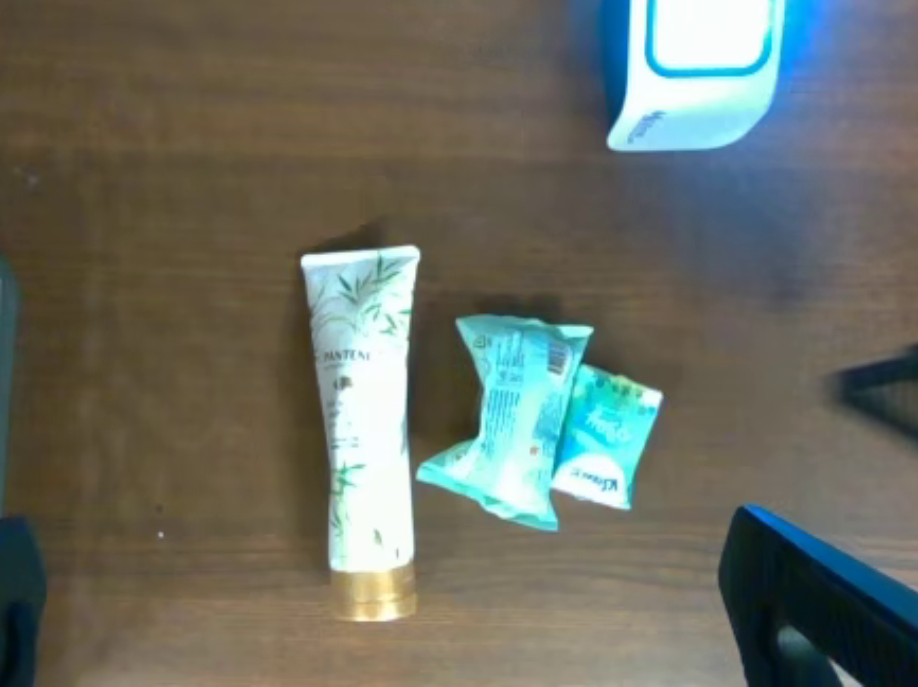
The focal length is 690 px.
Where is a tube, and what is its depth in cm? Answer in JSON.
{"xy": [359, 283], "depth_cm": 41.3}
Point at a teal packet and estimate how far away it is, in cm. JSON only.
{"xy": [492, 467], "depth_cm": 38.2}
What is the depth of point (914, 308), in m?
0.45
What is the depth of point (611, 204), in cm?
45.2
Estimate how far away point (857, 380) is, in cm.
31.6
